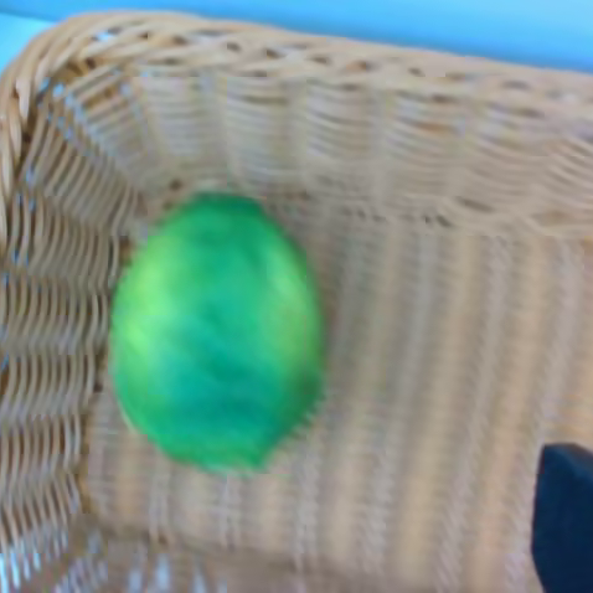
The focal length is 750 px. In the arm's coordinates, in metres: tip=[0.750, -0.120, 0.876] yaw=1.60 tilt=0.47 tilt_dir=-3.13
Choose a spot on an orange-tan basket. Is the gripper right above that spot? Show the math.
Orange-tan basket: at (445, 186)
Where the gripper would land: (240, 437)
Gap right in the picture ≈ 0.067 m
Gap up in the picture ≈ 0.075 m
Picture right, in the arm's axes = (cos(yaw), sin(yaw)) = (cos(1.60), sin(1.60)) = (-0.029, 1.000)
Picture up, in the arm's axes = (-sin(yaw), cos(yaw)) = (-1.000, -0.029)
Move = gap right × picture right + gap up × picture up = 0.067 × (-0.029, 1.000) + 0.075 × (-1.000, -0.029) = (-0.077, 0.065) m
Goal = tip + move = (0.750, -0.120) + (-0.077, 0.065) = (0.673, -0.055) m
Distance to move = √((-0.077)² + 0.065²) = 0.101 m
Lined up (within 0.02 m)? 0.101 ≥ 0.02, so no
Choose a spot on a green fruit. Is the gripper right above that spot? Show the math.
Green fruit: at (217, 331)
Where the gripper would land: (240, 437)
Gap right in the picture ≈ -0.006 m
Gap up in the picture ≈ 0.028 m
Picture right, in the arm's axes = (cos(yaw), sin(yaw)) = (cos(1.60), sin(1.60)) = (-0.029, 1.000)
Picture up, in the arm's axes = (-sin(yaw), cos(yaw)) = (-1.000, -0.029)
Move = gap right × picture right + gap up × picture up = -0.006 × (-0.029, 1.000) + 0.028 × (-1.000, -0.029) = (-0.028, -0.007) m
Goal = tip + move = (0.750, -0.120) + (-0.028, -0.007) = (0.722, -0.127) m
Distance to move = √((-0.028)² + (-0.007)²) = 0.029 m
Lined up (within 0.02 m)? 0.029 ≥ 0.02, so no
